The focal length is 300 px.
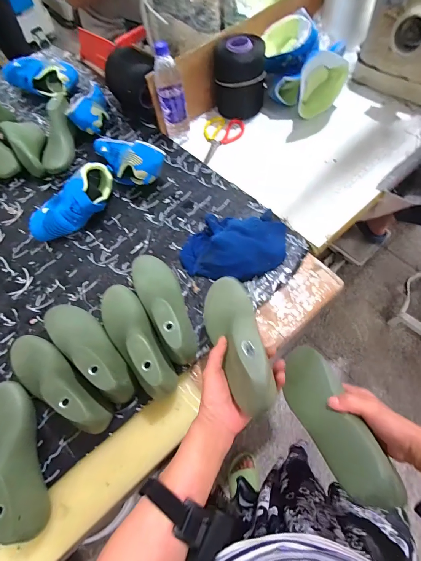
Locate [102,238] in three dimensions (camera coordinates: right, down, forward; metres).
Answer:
(-0.247, -0.097, 0.700)

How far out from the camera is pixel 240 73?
0.806 meters

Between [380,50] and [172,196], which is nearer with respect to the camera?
[172,196]

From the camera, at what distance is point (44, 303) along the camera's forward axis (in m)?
0.646

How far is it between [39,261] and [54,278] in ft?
0.218

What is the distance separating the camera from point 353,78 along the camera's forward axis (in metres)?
0.934

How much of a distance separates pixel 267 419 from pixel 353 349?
46.8 centimetres

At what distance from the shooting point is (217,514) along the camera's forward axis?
36.6 cm

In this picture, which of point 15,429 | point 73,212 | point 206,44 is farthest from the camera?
point 206,44

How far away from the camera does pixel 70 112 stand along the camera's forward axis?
79.6cm

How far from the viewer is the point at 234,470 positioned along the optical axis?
3.683 feet

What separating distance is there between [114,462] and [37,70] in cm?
109.1

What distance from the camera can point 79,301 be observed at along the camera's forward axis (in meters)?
0.635

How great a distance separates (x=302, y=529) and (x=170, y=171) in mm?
750

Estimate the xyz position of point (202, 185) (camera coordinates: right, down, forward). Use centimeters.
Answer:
(-2.0, -23.3, 74.4)

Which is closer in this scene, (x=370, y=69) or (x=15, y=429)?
(x=15, y=429)

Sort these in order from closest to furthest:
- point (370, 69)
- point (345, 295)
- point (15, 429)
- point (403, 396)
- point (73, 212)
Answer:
point (15, 429) < point (73, 212) < point (370, 69) < point (403, 396) < point (345, 295)

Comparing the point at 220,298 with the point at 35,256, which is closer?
the point at 220,298

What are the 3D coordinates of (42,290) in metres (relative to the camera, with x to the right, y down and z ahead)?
(-0.361, 0.022, 0.657)

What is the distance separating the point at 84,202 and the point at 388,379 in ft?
4.262

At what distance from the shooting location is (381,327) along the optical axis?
1346 millimetres

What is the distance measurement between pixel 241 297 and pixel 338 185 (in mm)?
437

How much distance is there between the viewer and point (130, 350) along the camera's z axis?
1.576ft
